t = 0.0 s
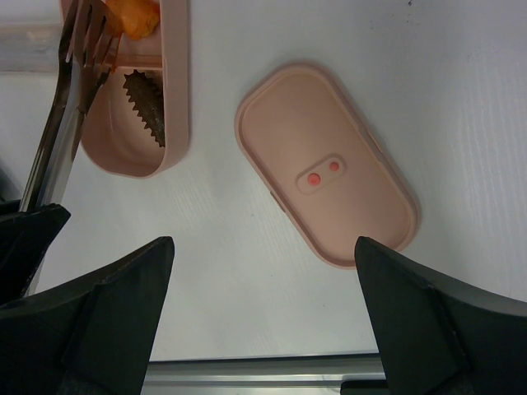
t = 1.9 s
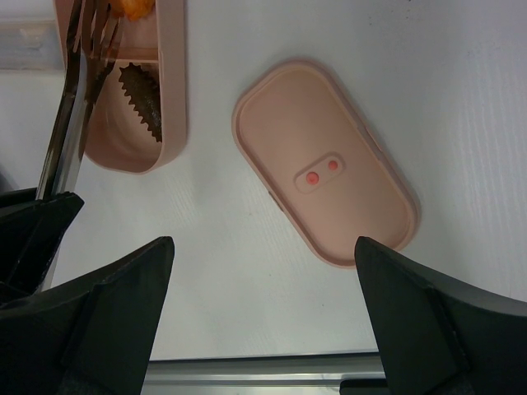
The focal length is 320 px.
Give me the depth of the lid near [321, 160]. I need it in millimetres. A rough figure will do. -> 274 mm
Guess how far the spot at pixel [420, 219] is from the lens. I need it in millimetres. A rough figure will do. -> 265 mm
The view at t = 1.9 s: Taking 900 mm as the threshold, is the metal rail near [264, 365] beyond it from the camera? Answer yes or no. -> No
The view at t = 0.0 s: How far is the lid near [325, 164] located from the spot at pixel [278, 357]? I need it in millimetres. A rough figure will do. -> 236 mm
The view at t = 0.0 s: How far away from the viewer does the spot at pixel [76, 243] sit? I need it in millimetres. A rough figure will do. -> 424 mm
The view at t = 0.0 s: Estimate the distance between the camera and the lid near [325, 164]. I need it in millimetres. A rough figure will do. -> 278 mm
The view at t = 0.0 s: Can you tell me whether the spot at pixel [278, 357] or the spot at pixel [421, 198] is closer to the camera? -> The spot at pixel [421, 198]
